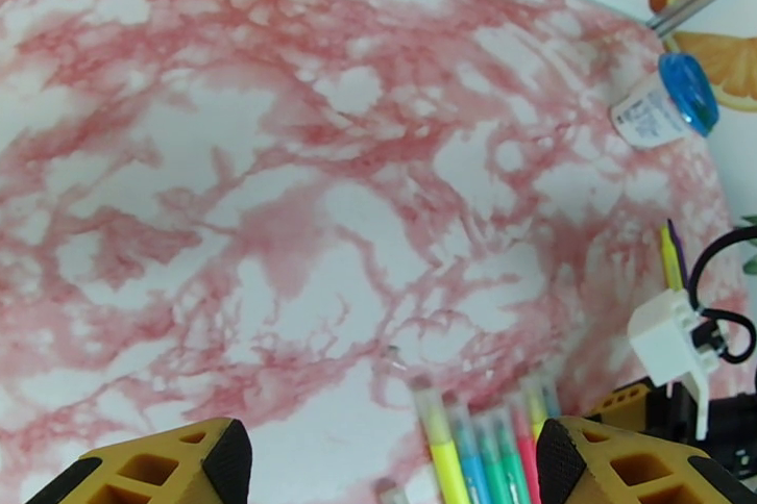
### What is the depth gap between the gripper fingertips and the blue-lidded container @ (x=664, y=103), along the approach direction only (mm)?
319 millimetres

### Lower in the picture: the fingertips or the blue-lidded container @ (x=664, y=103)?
the fingertips

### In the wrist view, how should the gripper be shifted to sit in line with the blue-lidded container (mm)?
right by 268 millimetres, up by 26 millimetres

